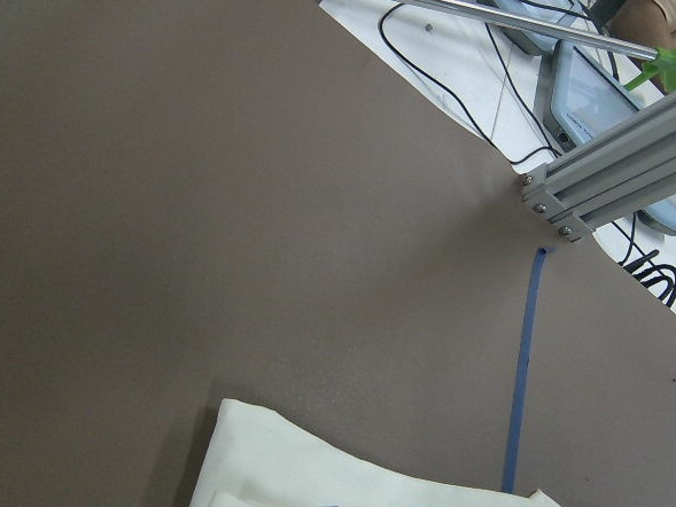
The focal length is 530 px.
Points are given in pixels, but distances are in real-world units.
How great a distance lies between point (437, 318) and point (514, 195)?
0.508 ft

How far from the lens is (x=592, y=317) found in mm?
443

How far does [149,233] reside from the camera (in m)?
0.259

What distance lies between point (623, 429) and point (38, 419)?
1.310 feet

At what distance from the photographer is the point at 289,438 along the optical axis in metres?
0.245

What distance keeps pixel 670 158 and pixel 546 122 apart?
39.4 cm

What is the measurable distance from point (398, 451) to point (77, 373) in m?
0.168

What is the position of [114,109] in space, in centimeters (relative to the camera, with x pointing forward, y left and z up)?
(27.3, 11.4, 7.4)

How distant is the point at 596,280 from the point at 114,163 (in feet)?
1.310

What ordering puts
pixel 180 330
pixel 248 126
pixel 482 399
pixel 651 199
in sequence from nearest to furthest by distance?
pixel 180 330 < pixel 248 126 < pixel 482 399 < pixel 651 199

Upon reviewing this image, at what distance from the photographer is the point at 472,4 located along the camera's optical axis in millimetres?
653

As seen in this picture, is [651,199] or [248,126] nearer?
[248,126]

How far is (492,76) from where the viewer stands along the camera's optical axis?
717 millimetres

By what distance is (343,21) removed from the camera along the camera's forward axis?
58.2 cm

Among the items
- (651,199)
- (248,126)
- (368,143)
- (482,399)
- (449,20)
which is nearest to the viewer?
(248,126)

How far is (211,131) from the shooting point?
30.1 centimetres

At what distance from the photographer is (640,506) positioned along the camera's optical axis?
38.8 centimetres

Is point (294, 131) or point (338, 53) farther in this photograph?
point (338, 53)

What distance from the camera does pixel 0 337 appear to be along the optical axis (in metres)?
0.209

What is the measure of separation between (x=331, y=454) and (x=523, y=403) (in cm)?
16.6

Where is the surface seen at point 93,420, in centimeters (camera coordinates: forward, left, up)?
(21.6, 9.9, -6.8)

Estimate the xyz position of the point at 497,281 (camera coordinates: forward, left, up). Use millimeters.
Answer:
(391, -117, -21)

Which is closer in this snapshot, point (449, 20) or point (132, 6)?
point (132, 6)
